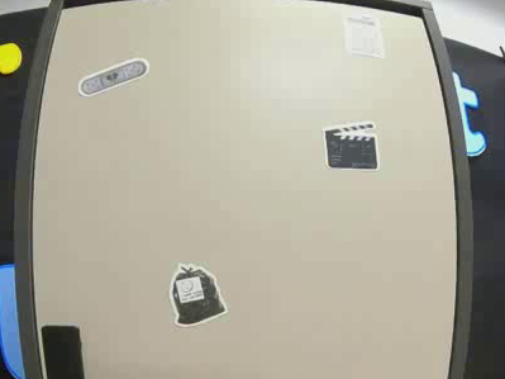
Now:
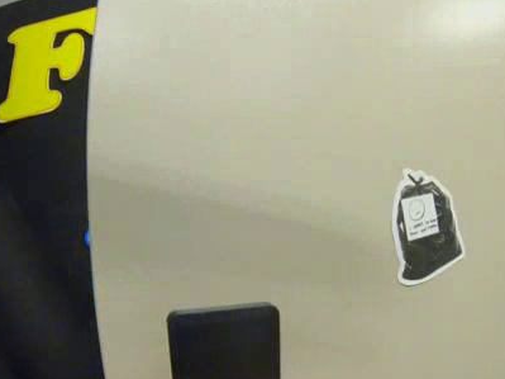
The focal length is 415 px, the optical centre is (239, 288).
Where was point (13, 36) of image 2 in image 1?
out of view
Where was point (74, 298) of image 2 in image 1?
out of view
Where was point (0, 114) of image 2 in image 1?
out of view
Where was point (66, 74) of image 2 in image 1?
out of view
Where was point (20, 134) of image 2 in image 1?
out of view
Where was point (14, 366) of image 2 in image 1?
out of view
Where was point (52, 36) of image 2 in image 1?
out of view
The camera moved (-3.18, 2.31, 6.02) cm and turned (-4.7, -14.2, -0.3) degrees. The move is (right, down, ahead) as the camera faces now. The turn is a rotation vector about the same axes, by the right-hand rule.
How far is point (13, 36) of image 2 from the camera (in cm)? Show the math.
Same point in image 1: out of view, so can't triangulate
Depth ≈ 69.4 cm
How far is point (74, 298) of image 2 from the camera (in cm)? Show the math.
Same point in image 1: out of view, so can't triangulate
Depth ≈ 78.1 cm
